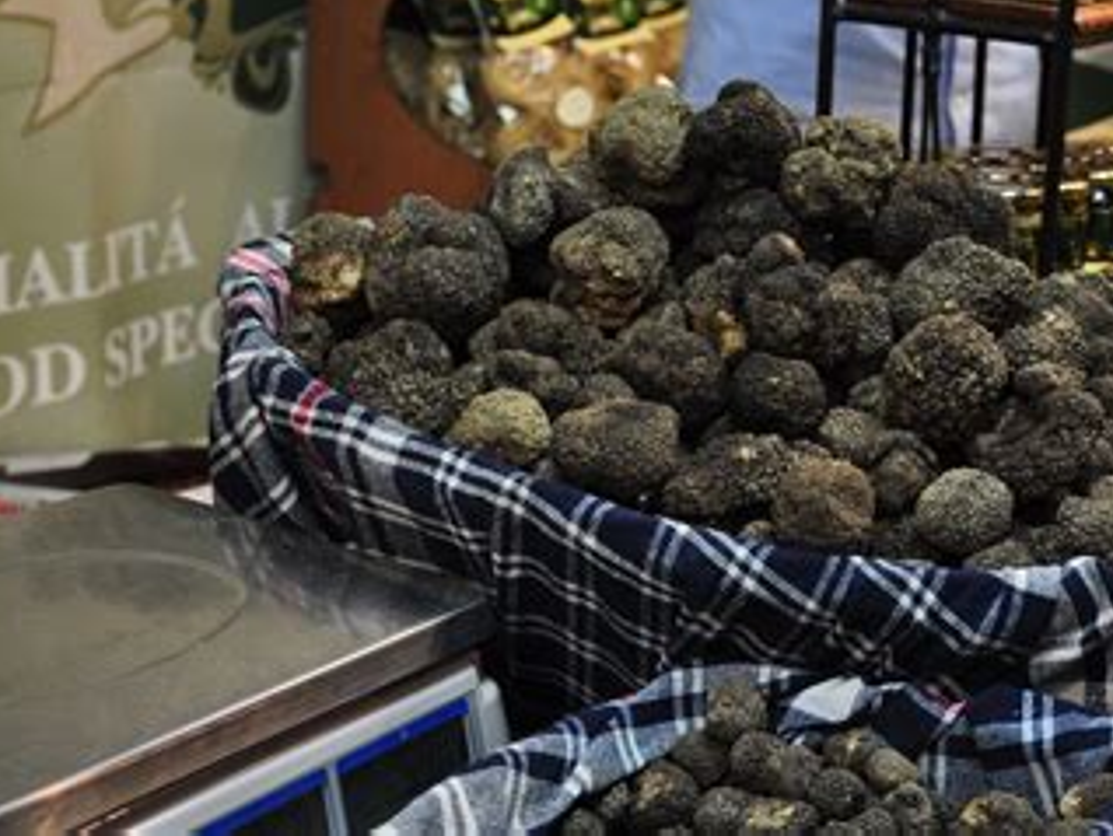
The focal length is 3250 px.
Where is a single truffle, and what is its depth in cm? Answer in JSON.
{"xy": [435, 267], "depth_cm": 142.3}
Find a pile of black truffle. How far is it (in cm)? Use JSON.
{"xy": [792, 348], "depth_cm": 139.1}
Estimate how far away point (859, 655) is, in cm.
129.3
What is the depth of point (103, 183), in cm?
261.9
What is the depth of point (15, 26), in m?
2.510
